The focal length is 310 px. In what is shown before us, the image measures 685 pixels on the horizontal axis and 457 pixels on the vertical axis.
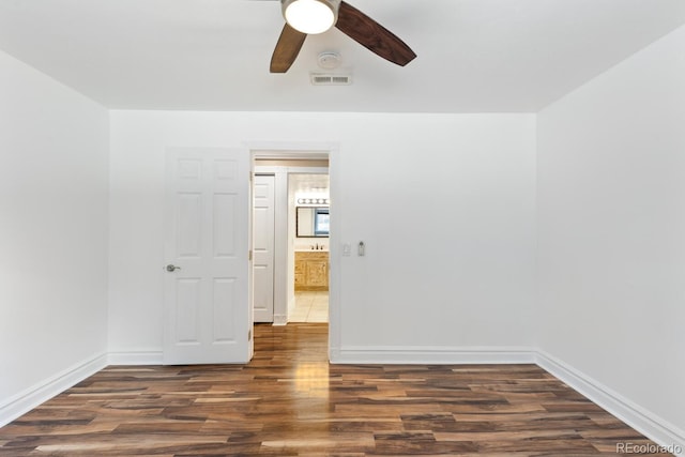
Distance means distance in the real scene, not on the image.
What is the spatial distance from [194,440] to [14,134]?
2409mm

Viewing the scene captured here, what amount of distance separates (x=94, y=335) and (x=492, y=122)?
4309 mm

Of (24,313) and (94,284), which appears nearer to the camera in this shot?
(24,313)

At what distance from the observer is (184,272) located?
2975 millimetres

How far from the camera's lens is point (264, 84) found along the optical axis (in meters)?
2.46

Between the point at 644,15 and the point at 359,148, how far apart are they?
2.06m

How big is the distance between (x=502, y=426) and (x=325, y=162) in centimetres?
344

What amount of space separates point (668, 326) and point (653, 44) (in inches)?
69.3

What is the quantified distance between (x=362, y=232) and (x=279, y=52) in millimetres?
1830

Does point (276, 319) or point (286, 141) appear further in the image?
point (276, 319)

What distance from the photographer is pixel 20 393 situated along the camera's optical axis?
2.17m

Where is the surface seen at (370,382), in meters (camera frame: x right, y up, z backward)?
(0.25, -1.33, -2.65)

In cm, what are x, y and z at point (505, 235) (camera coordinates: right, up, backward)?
(163, -7, -305)

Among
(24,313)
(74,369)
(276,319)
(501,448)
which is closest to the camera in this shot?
(501,448)

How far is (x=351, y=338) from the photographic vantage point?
120 inches

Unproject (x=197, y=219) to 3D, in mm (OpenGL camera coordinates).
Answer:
(-1414, 83, -2990)

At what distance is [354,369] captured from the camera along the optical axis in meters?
2.90

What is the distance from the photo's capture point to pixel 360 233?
3057 mm

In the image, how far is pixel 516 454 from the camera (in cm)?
182

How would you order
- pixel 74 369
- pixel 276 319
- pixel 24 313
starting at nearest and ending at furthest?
pixel 24 313 < pixel 74 369 < pixel 276 319

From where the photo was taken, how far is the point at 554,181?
2820mm

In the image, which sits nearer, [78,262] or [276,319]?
[78,262]

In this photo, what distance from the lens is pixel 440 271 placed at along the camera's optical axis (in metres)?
3.05
